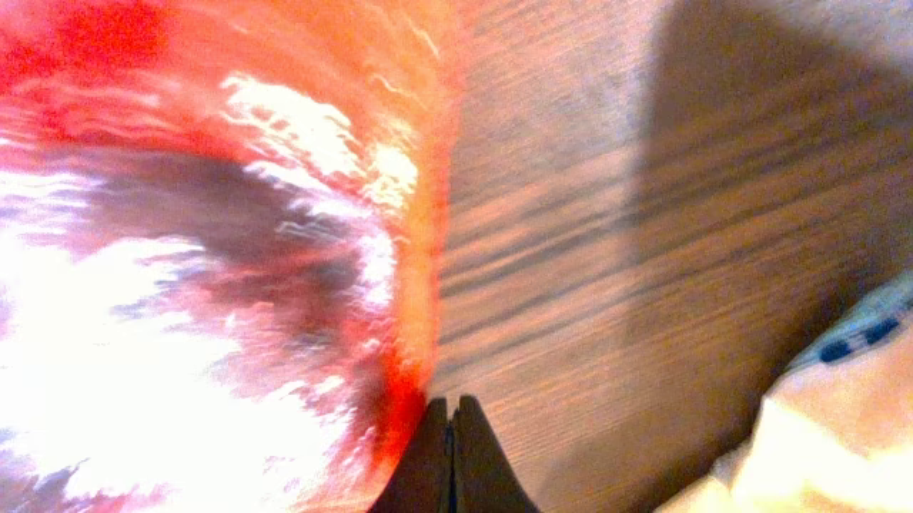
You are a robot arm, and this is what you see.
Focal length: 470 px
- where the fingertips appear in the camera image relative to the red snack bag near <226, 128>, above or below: below
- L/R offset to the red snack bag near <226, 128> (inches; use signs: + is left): +1.5
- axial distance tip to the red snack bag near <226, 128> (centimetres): 1.0
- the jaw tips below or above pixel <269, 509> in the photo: above
